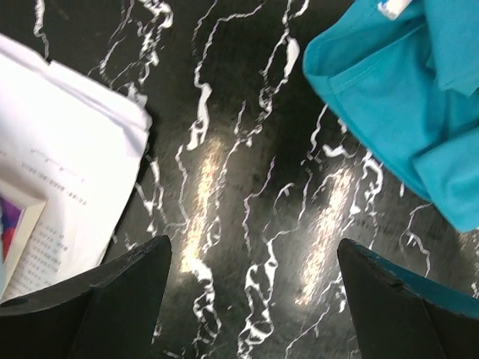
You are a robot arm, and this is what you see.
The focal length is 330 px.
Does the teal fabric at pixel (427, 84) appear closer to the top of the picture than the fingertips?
yes
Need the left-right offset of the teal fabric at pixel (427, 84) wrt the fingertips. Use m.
right 0.119 m
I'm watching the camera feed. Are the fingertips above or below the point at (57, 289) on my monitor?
above
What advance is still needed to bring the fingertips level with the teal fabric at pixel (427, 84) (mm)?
approx. 130 mm
